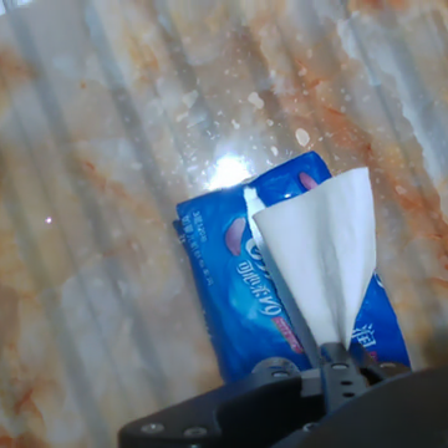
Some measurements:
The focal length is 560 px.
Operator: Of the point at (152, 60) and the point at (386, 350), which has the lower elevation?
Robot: the point at (152, 60)
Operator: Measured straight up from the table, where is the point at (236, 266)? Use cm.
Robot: ~6.1 centimeters
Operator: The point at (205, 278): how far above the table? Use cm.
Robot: ~5.2 centimeters
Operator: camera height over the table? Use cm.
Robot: ~36.5 centimeters
